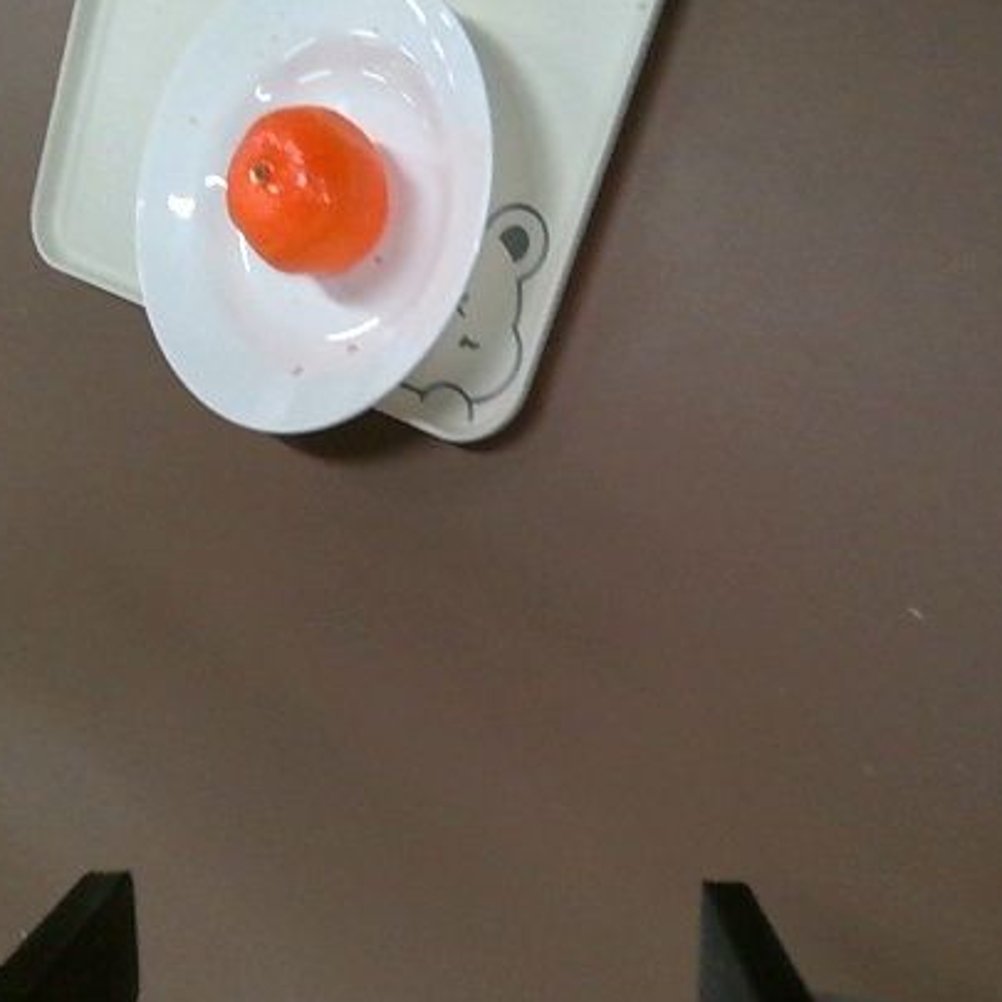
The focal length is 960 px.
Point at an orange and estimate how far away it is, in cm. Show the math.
Pixel: (310, 191)
Endpoints: (308, 107), (308, 273)
Size in the image = 273 - 107 = 166 px
Physical size ~ 7.3 cm
Distance = focal length * physical size / size in the image = 960 * 7.3 / 166 = 42.2 cm
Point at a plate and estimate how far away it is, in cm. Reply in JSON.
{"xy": [288, 352], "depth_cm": 49.1}
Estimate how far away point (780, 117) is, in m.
0.380
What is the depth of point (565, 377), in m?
0.433
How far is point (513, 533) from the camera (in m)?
0.449
